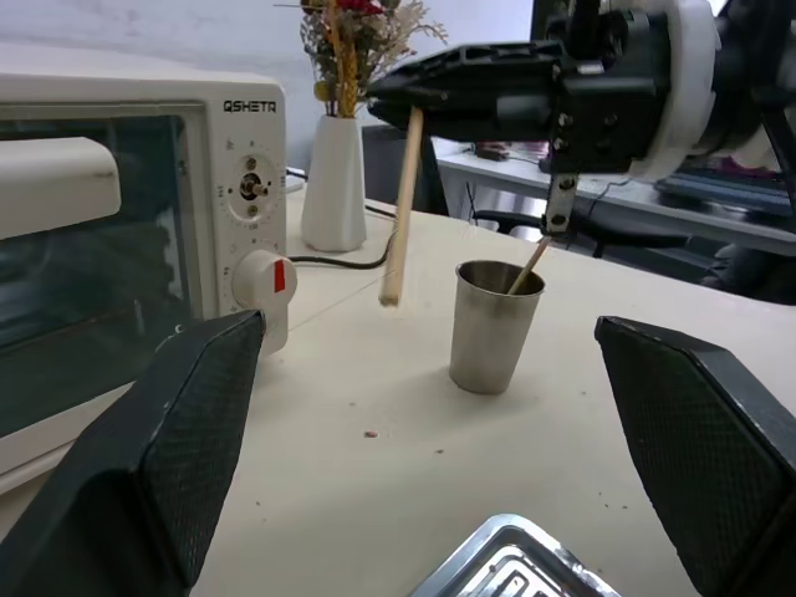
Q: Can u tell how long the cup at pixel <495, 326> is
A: 3.9 inches.
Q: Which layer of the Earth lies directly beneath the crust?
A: The mantle.
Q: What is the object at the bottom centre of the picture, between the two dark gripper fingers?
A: A shiny metal tray.
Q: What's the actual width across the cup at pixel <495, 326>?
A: 2.1 inches.
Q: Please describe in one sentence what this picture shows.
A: A robotic arm holds a wooden stick above a pale tabletop near a metal cup, with a white toaster oven and a vase of flowers nearby.
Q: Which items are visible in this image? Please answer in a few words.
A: Toaster oven, vase with flowers, metal cup, wooden sticks, metal tray, robotic arm, gripper fingers.
